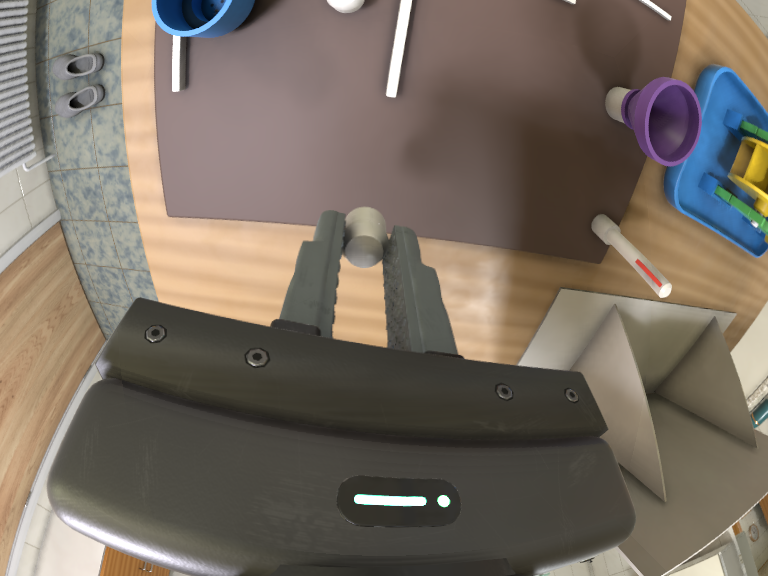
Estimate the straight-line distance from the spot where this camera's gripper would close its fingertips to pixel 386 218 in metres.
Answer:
0.10

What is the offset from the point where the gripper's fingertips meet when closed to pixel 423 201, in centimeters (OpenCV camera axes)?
(3.6, -3.9, 8.4)

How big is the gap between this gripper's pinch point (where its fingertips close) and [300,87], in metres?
0.12

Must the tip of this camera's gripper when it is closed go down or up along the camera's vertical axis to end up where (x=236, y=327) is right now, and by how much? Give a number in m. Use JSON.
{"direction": "down", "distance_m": 0.030}

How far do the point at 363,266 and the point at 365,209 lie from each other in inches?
1.08

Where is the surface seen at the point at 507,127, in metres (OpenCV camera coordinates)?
(0.083, -0.108, 0.201)

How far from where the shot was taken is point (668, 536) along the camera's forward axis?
146mm

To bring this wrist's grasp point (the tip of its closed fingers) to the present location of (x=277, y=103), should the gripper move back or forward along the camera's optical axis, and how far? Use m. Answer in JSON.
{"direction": "forward", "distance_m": 0.036}

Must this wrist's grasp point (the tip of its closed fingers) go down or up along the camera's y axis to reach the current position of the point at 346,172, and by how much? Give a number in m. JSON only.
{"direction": "up", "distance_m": 0.055}

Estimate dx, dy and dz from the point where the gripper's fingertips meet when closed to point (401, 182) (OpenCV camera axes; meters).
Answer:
(0.021, -0.050, 0.074)

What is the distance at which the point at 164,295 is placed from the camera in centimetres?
28.6

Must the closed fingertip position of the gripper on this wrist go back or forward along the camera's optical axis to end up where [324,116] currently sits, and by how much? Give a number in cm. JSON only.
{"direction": "forward", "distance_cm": 4.4}

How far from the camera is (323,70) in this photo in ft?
0.58

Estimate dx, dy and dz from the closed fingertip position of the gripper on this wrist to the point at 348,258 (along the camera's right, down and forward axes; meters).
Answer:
(-0.006, 0.010, -0.007)

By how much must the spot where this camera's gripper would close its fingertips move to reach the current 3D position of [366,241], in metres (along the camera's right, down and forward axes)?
(0.001, 0.003, -0.013)

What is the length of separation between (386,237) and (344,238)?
0.70 inches

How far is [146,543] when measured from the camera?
0.091 feet

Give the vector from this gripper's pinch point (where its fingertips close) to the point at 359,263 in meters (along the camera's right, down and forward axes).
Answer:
(-0.002, 0.012, -0.006)

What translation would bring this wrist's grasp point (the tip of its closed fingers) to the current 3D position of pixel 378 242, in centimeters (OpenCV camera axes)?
(0.6, 0.4, -1.2)

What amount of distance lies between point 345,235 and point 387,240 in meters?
0.02
